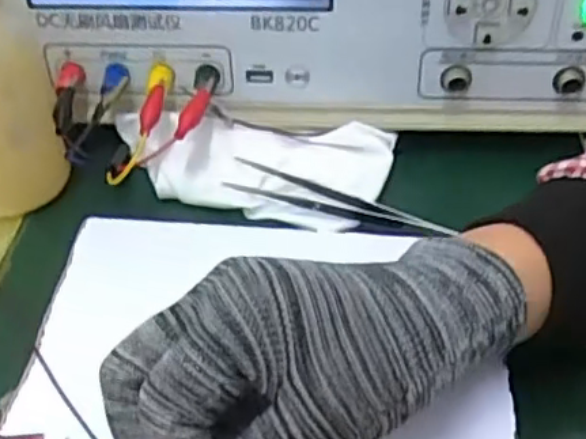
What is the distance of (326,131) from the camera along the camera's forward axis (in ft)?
1.444

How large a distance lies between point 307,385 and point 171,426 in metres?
0.043

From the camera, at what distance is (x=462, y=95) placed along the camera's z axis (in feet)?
1.424

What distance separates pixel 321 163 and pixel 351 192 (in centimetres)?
2.3

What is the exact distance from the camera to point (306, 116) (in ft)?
1.459

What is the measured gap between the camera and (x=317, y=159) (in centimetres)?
42.6

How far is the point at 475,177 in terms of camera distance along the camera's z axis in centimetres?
44.3

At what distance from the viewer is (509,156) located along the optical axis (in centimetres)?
44.2

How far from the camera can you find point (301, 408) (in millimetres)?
245

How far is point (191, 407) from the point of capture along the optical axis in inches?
9.36

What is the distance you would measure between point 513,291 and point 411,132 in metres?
0.183

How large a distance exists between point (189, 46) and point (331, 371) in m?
0.242

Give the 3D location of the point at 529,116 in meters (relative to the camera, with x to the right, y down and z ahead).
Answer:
(0.128, -0.055, 0.436)

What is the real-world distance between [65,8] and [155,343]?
23.3 centimetres

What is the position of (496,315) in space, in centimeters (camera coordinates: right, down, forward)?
(7.0, 3.3, 27.3)

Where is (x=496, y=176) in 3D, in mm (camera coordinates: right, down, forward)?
(112, -23, 442)

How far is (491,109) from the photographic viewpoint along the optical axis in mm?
436
